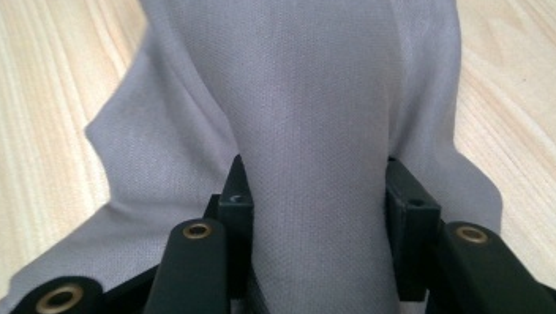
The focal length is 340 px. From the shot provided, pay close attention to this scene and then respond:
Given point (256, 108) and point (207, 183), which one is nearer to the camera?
point (256, 108)

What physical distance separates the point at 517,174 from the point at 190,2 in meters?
0.135

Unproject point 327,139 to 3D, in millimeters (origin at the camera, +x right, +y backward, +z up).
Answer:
(12, -81, 4)

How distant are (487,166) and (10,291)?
0.591 ft

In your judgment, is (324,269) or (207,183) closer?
(324,269)

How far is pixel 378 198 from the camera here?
8.3cm

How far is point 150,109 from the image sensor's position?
5.53 inches

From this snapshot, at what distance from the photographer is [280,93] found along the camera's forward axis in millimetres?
82

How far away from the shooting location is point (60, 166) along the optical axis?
0.475 ft

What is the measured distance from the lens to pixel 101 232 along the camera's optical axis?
4.46 inches

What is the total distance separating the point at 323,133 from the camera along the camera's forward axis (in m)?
0.081

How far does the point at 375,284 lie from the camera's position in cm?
7.6

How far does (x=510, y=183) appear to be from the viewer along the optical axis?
0.133m

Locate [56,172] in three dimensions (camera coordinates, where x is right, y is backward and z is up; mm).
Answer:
(-93, -144, -7)

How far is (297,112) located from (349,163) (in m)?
0.017

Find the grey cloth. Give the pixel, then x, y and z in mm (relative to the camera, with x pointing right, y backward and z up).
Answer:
[308, 79], at (8, -83, 19)

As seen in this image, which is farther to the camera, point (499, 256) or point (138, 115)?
point (138, 115)

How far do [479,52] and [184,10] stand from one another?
131mm
